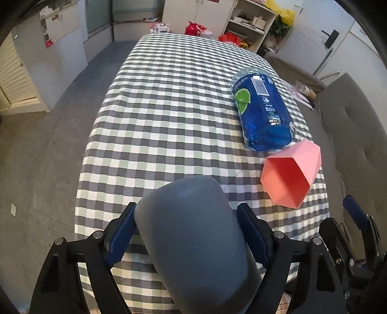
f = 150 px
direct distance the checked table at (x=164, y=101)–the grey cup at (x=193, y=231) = 172 mm
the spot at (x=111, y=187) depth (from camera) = 136 mm
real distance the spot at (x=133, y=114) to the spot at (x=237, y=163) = 144 mm
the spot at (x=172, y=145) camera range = 166 mm
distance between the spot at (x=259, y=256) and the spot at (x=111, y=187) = 141 mm
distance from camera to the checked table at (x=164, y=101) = 189 mm
